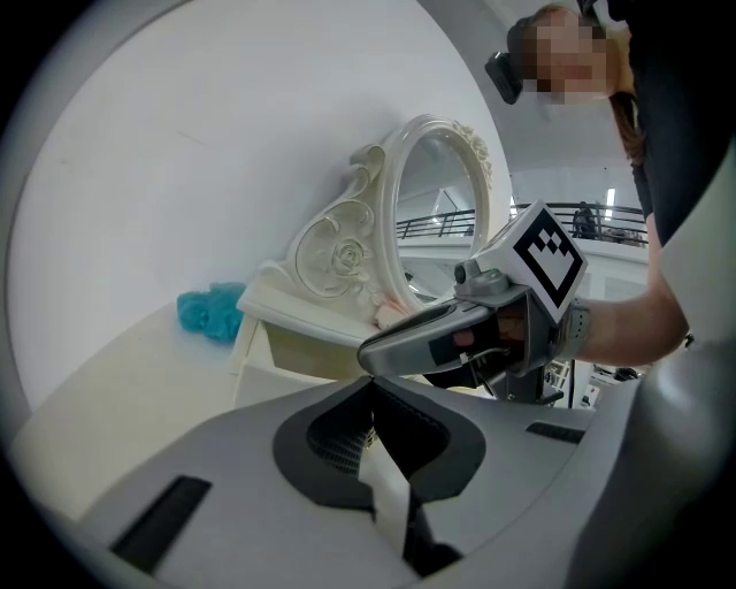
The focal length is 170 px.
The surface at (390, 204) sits 31.3 centimetres from the camera.
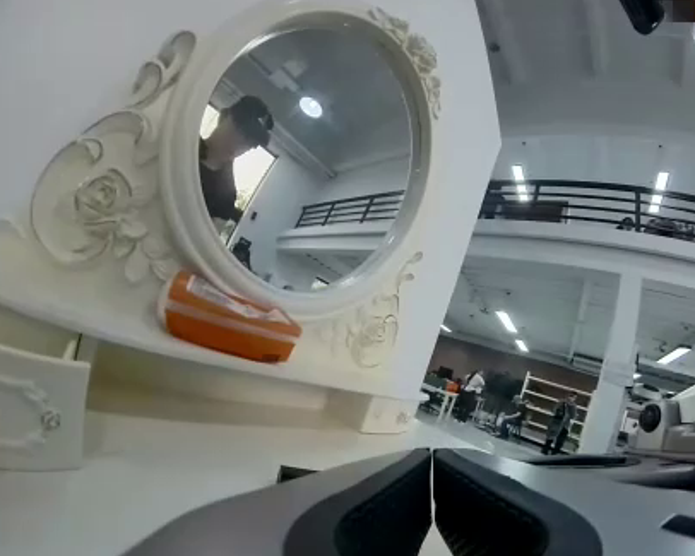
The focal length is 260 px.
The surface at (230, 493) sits 17.1 centimetres from the camera.
